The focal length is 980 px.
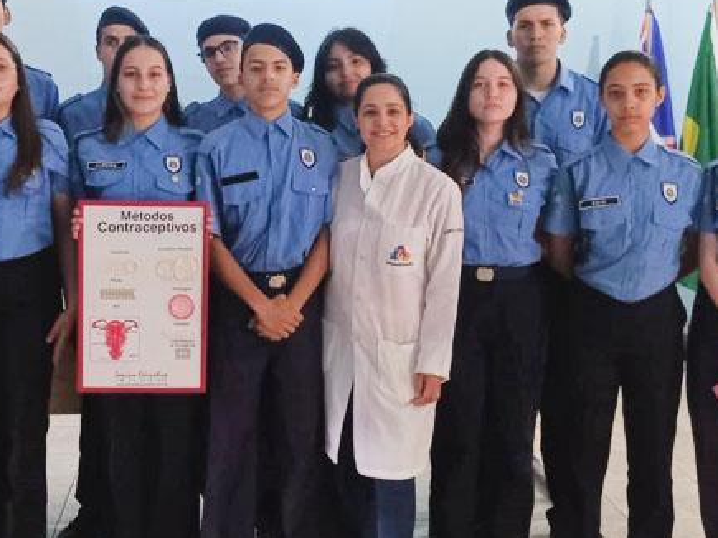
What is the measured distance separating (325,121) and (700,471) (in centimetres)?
152

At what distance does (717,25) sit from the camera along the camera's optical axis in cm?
601

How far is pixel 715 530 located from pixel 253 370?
53.1 inches

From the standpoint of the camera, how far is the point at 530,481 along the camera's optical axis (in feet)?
9.64

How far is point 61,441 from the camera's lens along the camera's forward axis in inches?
180

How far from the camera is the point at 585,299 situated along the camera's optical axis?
278cm

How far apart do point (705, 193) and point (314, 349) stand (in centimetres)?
115

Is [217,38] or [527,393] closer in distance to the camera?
[527,393]

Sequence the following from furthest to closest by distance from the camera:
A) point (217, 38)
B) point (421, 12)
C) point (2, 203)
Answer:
point (421, 12) → point (217, 38) → point (2, 203)

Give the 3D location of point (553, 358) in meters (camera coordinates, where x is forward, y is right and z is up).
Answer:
(2.90, 0.56, -0.26)

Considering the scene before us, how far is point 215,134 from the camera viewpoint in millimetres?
2748

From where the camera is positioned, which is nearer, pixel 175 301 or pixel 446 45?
pixel 175 301

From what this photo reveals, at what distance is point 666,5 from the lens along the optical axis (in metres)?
6.08

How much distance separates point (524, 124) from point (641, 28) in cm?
364

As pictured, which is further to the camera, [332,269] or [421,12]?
[421,12]

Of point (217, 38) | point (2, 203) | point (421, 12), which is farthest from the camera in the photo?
point (421, 12)

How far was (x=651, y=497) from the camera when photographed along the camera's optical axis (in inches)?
112

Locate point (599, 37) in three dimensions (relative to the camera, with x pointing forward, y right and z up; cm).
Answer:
(610, 147, 142)

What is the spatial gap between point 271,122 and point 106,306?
69 cm

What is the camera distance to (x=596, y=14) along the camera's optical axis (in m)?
6.06

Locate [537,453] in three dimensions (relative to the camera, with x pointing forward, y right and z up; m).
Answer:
(4.57, 0.80, -0.83)

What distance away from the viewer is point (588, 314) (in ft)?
9.10

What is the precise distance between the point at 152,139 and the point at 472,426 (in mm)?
1218
